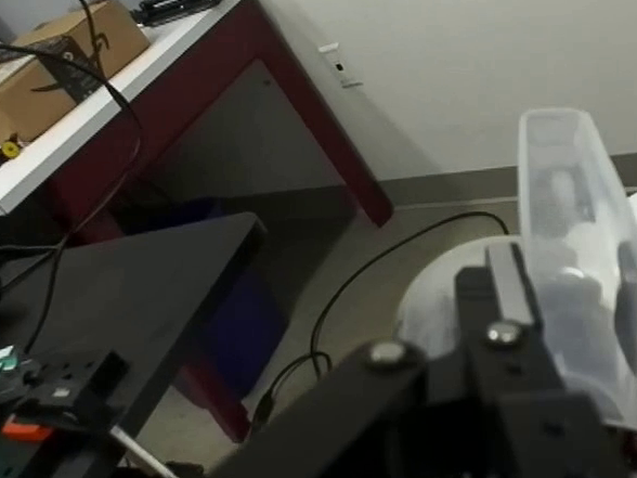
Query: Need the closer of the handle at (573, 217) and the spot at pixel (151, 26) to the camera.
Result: The handle at (573, 217).
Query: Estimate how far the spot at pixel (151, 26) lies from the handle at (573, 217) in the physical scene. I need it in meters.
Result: About 1.933 meters.
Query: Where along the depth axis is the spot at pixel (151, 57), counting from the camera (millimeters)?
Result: About 1698 millimeters.
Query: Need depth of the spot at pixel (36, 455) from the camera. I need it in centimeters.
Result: About 46.0 centimeters.
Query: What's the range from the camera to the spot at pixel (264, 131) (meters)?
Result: About 2.222 meters.
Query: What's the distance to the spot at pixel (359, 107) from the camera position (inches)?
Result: About 77.1 inches.
